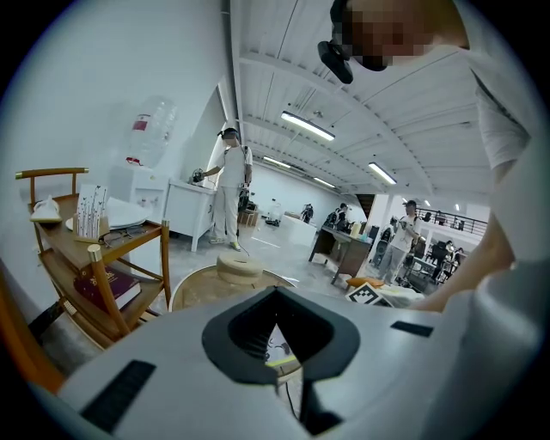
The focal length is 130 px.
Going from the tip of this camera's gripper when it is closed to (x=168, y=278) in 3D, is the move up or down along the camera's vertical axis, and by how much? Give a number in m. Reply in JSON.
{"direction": "down", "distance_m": 0.143}

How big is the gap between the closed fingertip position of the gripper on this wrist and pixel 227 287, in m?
0.538

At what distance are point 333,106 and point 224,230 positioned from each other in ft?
10.026

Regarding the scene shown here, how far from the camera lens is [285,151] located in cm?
473.9

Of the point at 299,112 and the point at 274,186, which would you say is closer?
the point at 299,112

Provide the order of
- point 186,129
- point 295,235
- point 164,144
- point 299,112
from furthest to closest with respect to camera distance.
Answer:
point 295,235, point 299,112, point 186,129, point 164,144

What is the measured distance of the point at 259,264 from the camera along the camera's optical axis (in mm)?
622

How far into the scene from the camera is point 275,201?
516.4cm

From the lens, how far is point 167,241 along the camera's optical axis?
33.8 cm

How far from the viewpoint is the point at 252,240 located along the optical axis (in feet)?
9.097

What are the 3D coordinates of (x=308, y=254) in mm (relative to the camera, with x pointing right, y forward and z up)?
(773, 2926, -748)

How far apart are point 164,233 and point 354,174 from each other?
5.610 meters

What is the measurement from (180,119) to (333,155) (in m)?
4.081

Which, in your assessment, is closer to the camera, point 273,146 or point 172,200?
point 172,200

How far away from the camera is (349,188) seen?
5059 mm

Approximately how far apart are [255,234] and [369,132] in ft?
11.913

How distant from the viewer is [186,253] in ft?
4.633

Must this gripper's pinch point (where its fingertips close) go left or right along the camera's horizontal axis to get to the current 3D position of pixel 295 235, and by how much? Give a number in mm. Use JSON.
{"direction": "right", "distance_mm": 588}

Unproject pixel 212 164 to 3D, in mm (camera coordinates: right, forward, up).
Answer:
(-1624, 3069, 1526)

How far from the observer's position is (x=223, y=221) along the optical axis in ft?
6.404

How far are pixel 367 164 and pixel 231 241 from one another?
4.529 metres

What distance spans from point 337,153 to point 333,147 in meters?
0.374

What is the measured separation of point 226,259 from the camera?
55.1 centimetres

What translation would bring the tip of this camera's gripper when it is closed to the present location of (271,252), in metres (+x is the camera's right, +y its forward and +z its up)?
(-0.076, 2.313, -0.507)

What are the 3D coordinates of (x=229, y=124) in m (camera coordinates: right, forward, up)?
(-1.242, 3.009, 2.737)

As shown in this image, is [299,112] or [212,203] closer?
[212,203]

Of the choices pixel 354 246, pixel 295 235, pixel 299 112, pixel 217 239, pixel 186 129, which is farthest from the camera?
pixel 295 235
